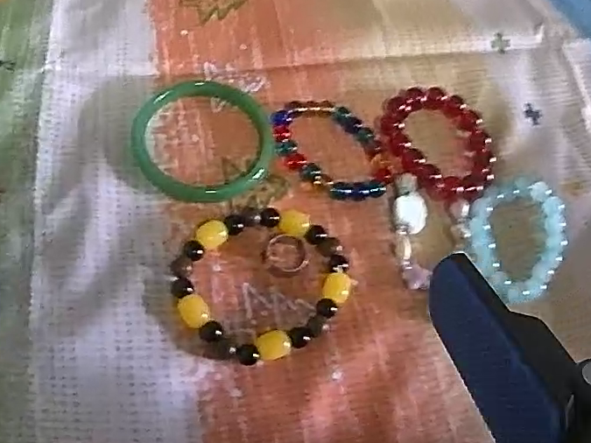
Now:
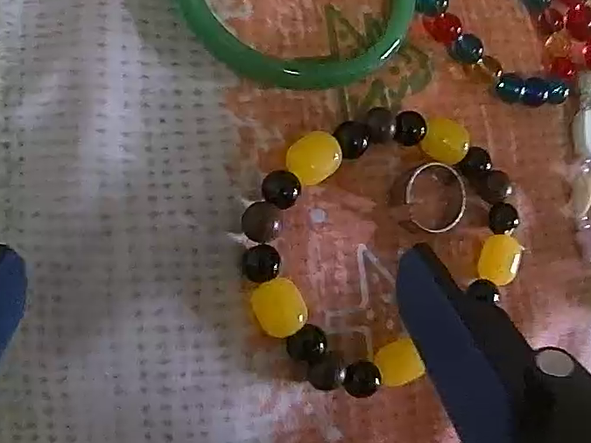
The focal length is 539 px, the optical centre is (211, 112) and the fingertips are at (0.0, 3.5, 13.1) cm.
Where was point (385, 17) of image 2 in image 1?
[258, 161]
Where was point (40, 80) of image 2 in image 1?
[62, 200]
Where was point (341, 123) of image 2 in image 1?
[228, 216]
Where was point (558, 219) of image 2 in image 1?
[387, 265]
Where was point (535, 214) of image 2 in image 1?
[368, 264]
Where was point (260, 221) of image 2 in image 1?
[181, 267]
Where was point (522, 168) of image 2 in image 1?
[355, 237]
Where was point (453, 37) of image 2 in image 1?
[301, 166]
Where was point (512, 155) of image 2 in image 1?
[347, 230]
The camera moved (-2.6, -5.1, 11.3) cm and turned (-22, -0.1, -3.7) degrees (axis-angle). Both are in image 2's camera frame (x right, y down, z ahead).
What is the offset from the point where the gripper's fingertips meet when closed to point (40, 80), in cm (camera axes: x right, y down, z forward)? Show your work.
Same point in image 1: (62, 200)
Lens distortion: too large to triangulate
Estimated depth: about 13.7 cm
Right of the camera: about -4.5 cm
Down from the camera: about -0.9 cm
From the fingertips = (right, down, depth) - fingertips = (-4.5, -0.9, 13.7) - (0.0, 3.5, 13.1) = (-4.5, -4.4, 0.6) cm
Between the fingers? no
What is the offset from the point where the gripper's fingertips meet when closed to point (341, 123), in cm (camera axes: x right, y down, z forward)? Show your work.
Same point in image 1: (228, 216)
Lens distortion: small
With the camera's turn undone = (228, 216) rotated by (22, 0.1, 3.7) degrees = (229, 8)
Disparity in y = 8 - 123 = -115 px
Pixels from centre = 8 - 112 = -104 px
Depth = (focal length * move down - pixels from centre * move ahead) / disparity = (539 * (-5.1) - (-104) * 11.3) / (-115) = (-2748.9 - (-1175.2)) / (-115) = -1573.7 / (-115) = 13.7 cm
Right of the camera = (x - centre x) * depth / focal length = (341 - 211) * 13.7 / 539 = 3.3 cm
Down from the camera = (y - centre y) * depth / focal length = (123 - 112) * 13.7 / 539 = 0.3 cm
From the fingertips = (right, down, depth) - fingertips = (3.3, 0.3, 13.7) - (0.0, 3.5, 13.1) = (3.3, -3.2, 0.6) cm
Between the fingers? no
